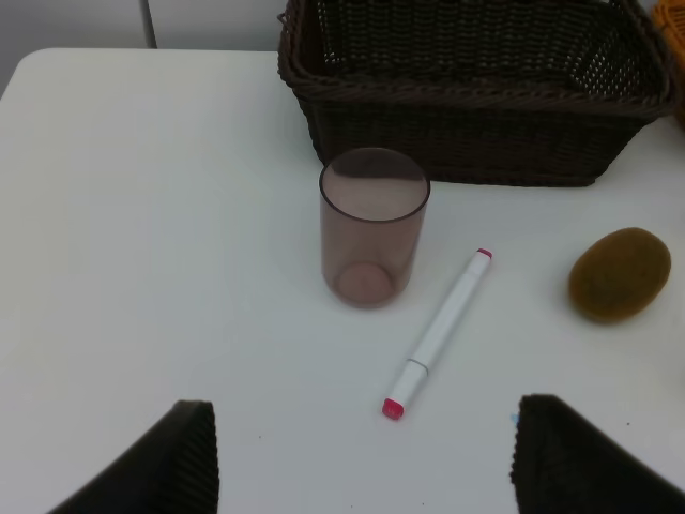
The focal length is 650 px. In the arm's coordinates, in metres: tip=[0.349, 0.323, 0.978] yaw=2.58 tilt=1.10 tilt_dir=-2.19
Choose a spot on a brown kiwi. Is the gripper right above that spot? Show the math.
Brown kiwi: pixel (619, 274)
Spot straight below the gripper: below the image
Gap right in the image ≈ 0.212 m
Gap up in the image ≈ 0.230 m
Image right, in the arm's axes = (cos(yaw), sin(yaw)) = (cos(2.58), sin(2.58)) = (-0.846, 0.533)
Image up, in the arm's axes = (-sin(yaw), cos(yaw)) = (-0.533, -0.846)
Move = gap right × image right + gap up × image up = 0.212 × (-0.846, 0.533) + 0.230 × (-0.533, -0.846) = (-0.302, -0.082) m
Goal = tip + move = (0.349, 0.323) + (-0.302, -0.082) = (0.047, 0.241) m
Distance to move = √((-0.302)² + (-0.082)²) = 0.313 m
Lined up (within 0.02 m)? 0.313 ≥ 0.02, so no
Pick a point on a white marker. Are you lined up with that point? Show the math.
White marker: pixel (441, 332)
Spot straight below the gripper: below the image
Gap right in the image ≈ 0.089 m
Gap up in the image ≈ 0.195 m
Image right, in the arm's axes = (cos(yaw), sin(yaw)) = (cos(2.58), sin(2.58)) = (-0.846, 0.533)
Image up, in the arm's axes = (-sin(yaw), cos(yaw)) = (-0.533, -0.846)
Move = gap right × image right + gap up × image up = 0.089 × (-0.846, 0.533) + 0.195 × (-0.533, -0.846) = (-0.179, -0.118) m
Goal = tip + move = (0.349, 0.323) + (-0.179, -0.118) = (0.170, 0.205) m
Distance to move = √((-0.179)² + (-0.118)²) = 0.214 m
Lined up (within 0.02 m)? 0.214 ≥ 0.02, so no
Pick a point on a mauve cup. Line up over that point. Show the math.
Mauve cup: pixel (375, 226)
Spot straight below the gripper: below the image
Gap right in the image ≈ 0.032 m
Gap up in the image ≈ 0.214 m
Image right, in the arm's axes = (cos(yaw), sin(yaw)) = (cos(2.58), sin(2.58)) = (-0.846, 0.533)
Image up, in the arm's axes = (-sin(yaw), cos(yaw)) = (-0.533, -0.846)
Move = gap right × image right + gap up × image up = 0.032 × (-0.846, 0.533) + 0.214 × (-0.533, -0.846) = (-0.141, -0.164) m
Goal = tip + move = (0.349, 0.323) + (-0.141, -0.164) = (0.208, 0.159) m
Distance to move = √((-0.141)² + (-0.164)²) = 0.216 m
Lined up before moving (within 0.02 m)? 0.216 ≥ 0.02, so no
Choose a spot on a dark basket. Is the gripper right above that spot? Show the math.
Dark basket: pixel (471, 102)
Spot straight below the gripper: below the image
Gap right in the image ≈ 0.107 m
Gap up in the image ≈ 0.340 m
Image right, in the arm's axes = (cos(yaw), sin(yaw)) = (cos(2.58), sin(2.58)) = (-0.846, 0.533)
Image up, in the arm's axes = (-sin(yaw), cos(yaw)) = (-0.533, -0.846)
Move = gap right × image right + gap up × image up = 0.107 × (-0.846, 0.533) + 0.340 × (-0.533, -0.846) = (-0.272, -0.231) m
Goal = tip + move = (0.349, 0.323) + (-0.272, -0.231) = (0.077, 0.092) m
Distance to move = √((-0.272)² + (-0.231)²) = 0.357 m
Lined up (within 0.02 m)? 0.357 ≥ 0.02, so no
